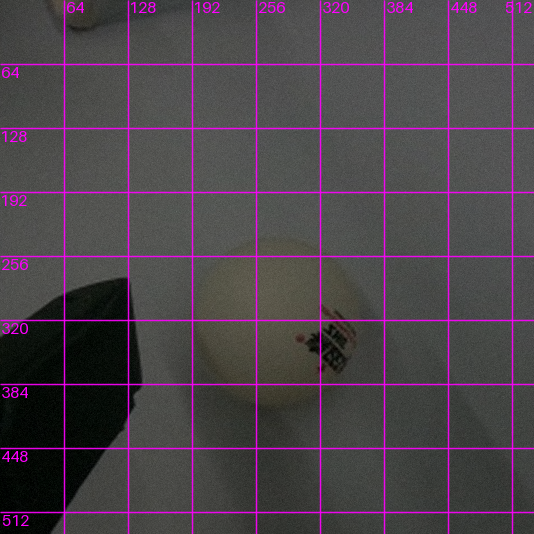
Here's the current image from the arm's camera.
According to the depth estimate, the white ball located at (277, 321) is 9.9 cm from the camera.
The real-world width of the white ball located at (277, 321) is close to 3.6 cm.
